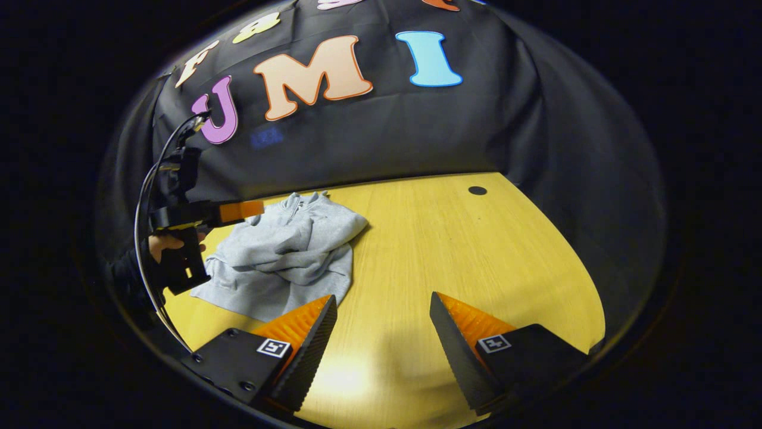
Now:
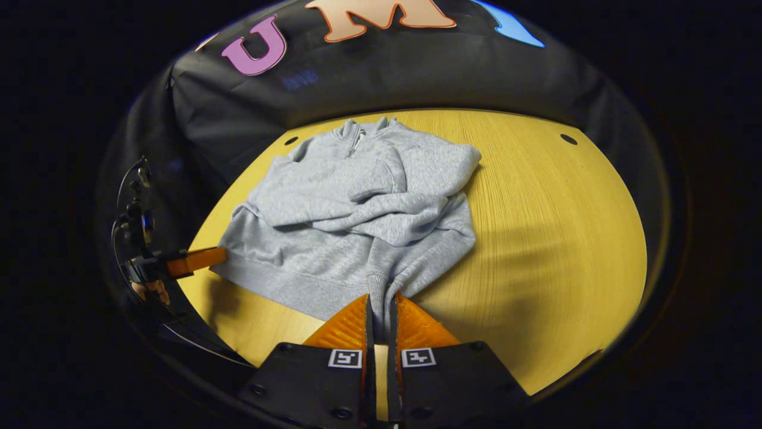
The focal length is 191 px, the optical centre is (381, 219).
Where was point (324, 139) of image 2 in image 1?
[273, 209]
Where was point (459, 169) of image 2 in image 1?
[339, 232]
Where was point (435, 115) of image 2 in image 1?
[355, 189]
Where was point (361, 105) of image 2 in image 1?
[302, 181]
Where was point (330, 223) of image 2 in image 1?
[264, 266]
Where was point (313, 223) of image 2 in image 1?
[255, 266]
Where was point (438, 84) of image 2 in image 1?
[356, 163]
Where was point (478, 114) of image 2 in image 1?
[390, 183]
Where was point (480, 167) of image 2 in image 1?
[369, 228]
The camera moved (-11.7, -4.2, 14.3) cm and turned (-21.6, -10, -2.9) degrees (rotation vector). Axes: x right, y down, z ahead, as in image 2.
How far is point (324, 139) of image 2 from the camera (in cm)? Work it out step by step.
Same point in image 1: (273, 209)
Lens distortion: too large to triangulate
Depth by eye ≈ 44.6 cm
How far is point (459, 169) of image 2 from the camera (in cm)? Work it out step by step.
Same point in image 1: (339, 232)
Lens distortion: too large to triangulate
Depth by eye ≈ 23.1 cm
